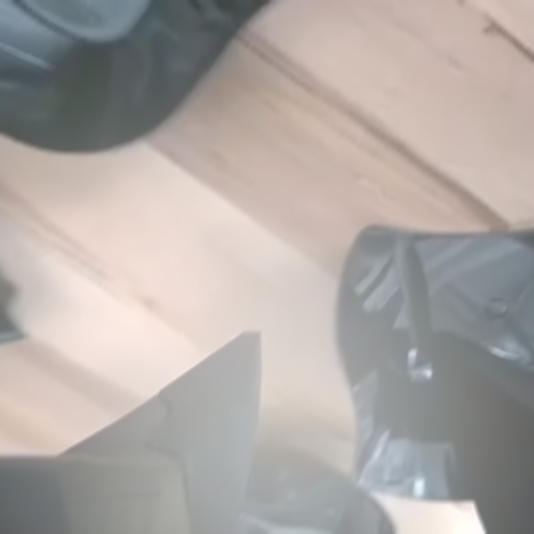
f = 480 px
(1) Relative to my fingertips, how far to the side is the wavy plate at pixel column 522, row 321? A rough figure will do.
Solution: right by 5 cm
